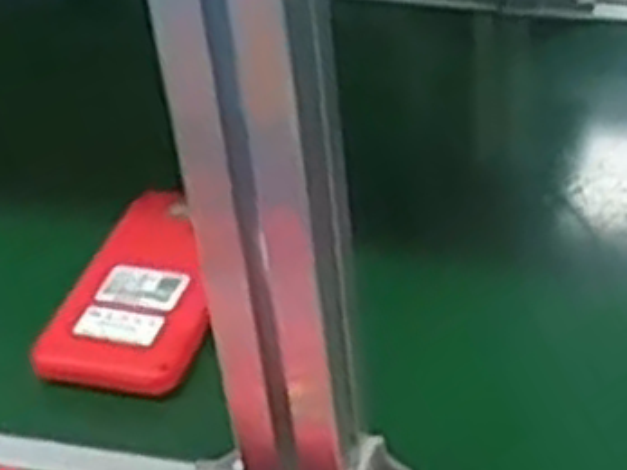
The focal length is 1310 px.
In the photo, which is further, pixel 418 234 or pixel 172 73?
pixel 418 234

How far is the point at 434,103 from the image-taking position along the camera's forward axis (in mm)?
943

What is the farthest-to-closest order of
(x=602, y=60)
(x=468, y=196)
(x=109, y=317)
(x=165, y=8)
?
(x=468, y=196) > (x=602, y=60) > (x=109, y=317) > (x=165, y=8)

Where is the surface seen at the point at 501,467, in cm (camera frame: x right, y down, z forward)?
(15.9, 19.8, 110.3)

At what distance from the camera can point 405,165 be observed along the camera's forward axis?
999mm

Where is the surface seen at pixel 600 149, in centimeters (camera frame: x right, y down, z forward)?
(20.9, -6.3, 94.4)

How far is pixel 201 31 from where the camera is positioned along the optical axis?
37.1 cm

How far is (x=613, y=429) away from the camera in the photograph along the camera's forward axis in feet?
3.477

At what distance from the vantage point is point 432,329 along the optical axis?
3.494 ft

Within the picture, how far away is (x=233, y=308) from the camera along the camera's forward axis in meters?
0.438

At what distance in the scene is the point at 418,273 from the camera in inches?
41.36

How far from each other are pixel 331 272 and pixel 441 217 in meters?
0.585

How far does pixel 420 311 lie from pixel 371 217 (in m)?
0.091

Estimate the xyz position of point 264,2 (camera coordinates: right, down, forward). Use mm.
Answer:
(-13, -62, 359)

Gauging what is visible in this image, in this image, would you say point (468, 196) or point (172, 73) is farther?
point (468, 196)

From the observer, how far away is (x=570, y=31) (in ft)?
2.816

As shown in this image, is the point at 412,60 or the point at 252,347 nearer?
the point at 252,347

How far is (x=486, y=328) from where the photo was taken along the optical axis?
105.6 cm

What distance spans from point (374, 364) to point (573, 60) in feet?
1.082

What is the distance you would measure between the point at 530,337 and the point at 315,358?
63.0cm

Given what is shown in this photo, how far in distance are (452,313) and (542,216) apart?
0.121m

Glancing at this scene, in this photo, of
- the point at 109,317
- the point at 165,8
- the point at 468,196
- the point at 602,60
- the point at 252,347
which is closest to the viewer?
the point at 165,8

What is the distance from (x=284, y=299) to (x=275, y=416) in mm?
60
